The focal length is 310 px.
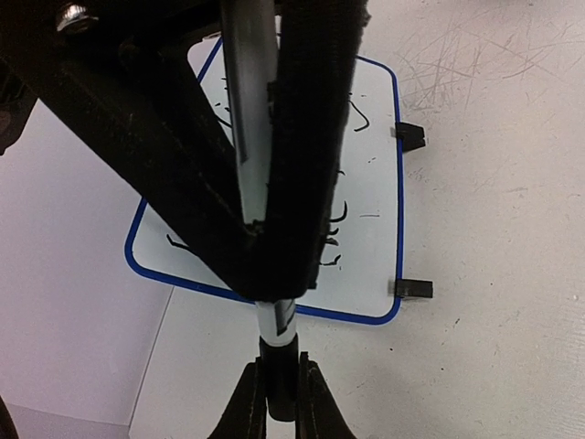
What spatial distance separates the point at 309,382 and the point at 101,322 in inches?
24.97

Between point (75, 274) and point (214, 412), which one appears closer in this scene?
point (214, 412)

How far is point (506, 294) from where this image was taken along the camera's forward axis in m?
0.185

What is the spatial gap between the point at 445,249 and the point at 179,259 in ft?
0.695

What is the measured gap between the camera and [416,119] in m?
0.315

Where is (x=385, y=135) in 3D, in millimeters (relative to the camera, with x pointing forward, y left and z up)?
(290, -99, 77)

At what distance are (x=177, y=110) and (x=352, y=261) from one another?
19.4 centimetres

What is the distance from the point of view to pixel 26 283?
0.444 metres

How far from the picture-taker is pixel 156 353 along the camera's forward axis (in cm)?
54.5

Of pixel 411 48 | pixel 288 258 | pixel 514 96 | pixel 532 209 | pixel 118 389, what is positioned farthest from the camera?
pixel 118 389

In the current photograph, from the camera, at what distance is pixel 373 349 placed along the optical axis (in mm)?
250

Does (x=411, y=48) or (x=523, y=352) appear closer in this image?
(x=523, y=352)

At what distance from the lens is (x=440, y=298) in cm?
22.6

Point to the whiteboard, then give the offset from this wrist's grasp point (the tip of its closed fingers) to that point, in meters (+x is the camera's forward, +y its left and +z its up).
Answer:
(375, 183), offset (0.170, -0.079, 0.079)

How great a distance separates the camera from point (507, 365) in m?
0.163

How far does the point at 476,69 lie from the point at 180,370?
0.603 metres

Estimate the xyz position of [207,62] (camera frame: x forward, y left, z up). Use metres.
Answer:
(0.287, 0.079, 0.155)

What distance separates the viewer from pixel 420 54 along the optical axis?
13.53 inches
